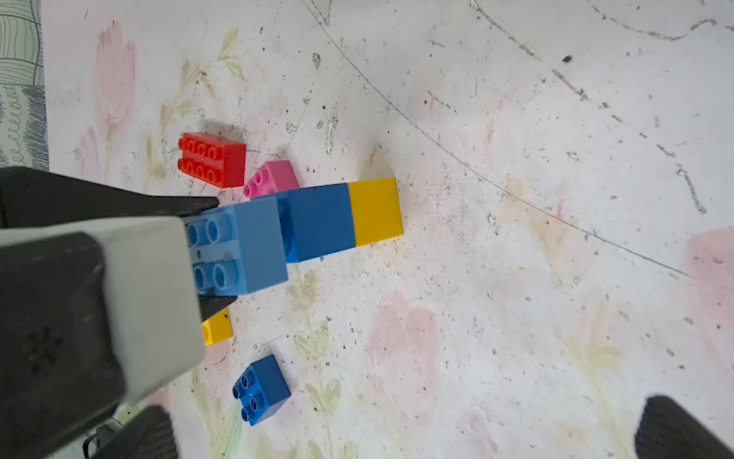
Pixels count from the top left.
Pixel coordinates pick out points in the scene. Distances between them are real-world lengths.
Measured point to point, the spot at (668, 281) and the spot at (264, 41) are 29.2 centimetres apart.
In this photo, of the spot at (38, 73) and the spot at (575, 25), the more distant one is the spot at (38, 73).
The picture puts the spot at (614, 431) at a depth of 21.6 centimetres.
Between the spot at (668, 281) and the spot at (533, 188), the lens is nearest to the spot at (668, 281).
